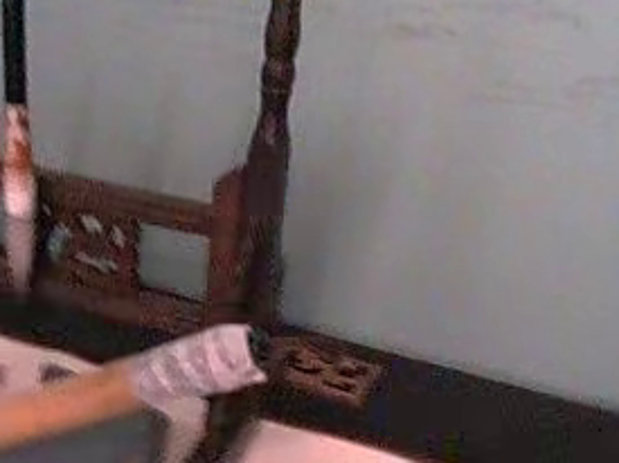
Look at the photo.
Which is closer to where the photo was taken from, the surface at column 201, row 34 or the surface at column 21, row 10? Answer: surface at column 21, row 10
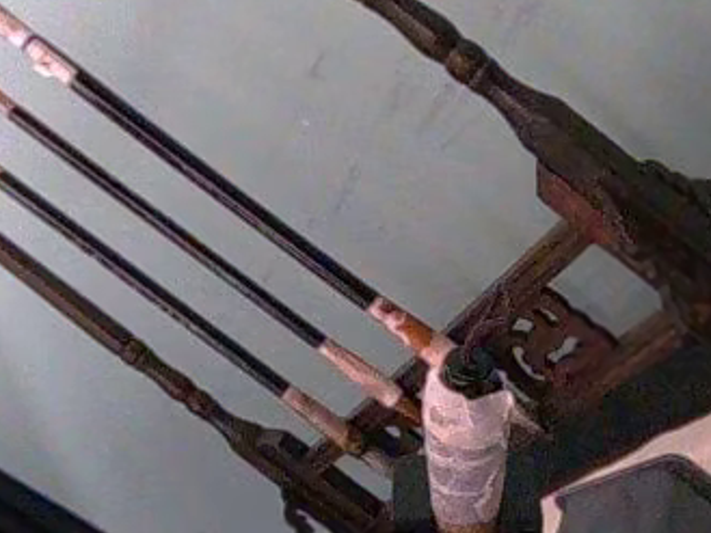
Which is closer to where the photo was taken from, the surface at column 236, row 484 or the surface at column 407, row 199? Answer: surface at column 407, row 199
